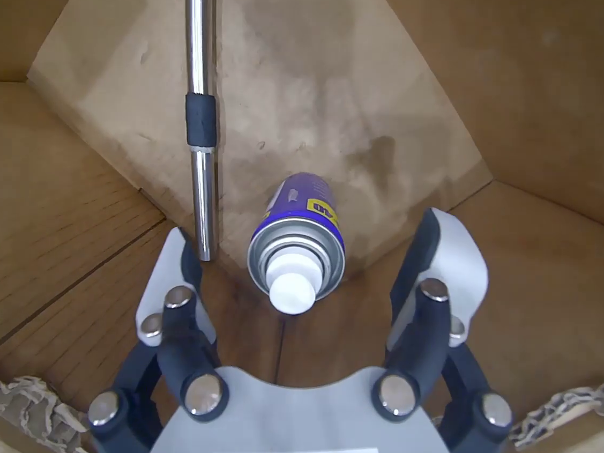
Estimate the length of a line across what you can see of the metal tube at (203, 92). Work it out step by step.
Real span ≈ 1.7 cm
Opposite edges: (187, 92), (215, 92)
Span in the image = 215 - 187 = 28 px
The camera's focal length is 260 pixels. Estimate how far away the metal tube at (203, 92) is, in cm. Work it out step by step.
Distance = focal length * real span / span in the image = 260 * 1.7 / 28 = 15.8 cm
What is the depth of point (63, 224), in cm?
14.9
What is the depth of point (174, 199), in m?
0.21
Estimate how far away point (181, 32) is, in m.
0.16
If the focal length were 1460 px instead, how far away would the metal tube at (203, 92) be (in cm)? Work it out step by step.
Distance = focal length * real span / span in the image = 1460 * 1.7 / 28 = 88.6 cm
